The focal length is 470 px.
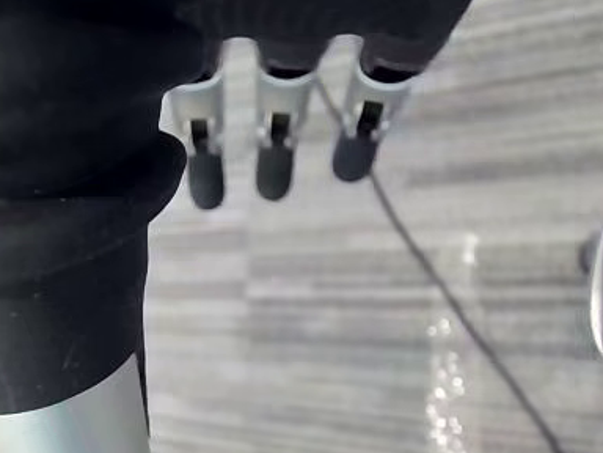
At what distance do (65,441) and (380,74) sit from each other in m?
0.120

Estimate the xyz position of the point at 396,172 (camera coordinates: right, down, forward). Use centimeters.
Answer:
(11.4, -6.5, 59.2)

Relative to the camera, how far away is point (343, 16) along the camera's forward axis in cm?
9.4

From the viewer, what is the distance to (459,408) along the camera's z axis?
1.785 feet

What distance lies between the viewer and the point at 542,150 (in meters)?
0.541

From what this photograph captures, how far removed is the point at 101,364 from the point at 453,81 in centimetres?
58.4

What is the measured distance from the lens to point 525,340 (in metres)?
0.529

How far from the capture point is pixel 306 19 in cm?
9.2

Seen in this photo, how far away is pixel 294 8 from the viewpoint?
8.8cm

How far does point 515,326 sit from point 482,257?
82 millimetres

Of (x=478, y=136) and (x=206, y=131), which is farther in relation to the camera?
(x=478, y=136)

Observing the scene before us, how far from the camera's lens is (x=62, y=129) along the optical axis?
49mm

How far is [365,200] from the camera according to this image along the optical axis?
603 millimetres

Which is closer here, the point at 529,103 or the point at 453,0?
the point at 453,0

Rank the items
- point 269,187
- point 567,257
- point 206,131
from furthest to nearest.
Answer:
point 567,257 → point 269,187 → point 206,131

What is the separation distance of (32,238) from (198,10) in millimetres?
41

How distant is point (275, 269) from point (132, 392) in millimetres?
567

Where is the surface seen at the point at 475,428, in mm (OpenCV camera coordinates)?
(193, 227, 537)

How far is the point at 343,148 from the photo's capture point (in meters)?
0.196

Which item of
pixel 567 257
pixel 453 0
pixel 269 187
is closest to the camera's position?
pixel 453 0

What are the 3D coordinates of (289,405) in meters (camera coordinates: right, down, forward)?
(-0.016, 0.236, 0.614)

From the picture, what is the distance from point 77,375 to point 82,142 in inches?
1.26

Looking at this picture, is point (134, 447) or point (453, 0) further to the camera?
point (453, 0)
